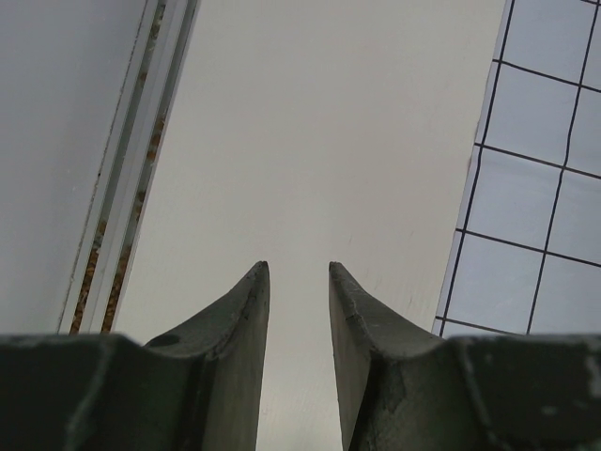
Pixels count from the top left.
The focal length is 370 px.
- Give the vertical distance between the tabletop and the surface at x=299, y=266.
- 0.0 cm
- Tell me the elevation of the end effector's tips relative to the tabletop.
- 17.6 cm
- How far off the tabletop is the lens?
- 32.5 cm
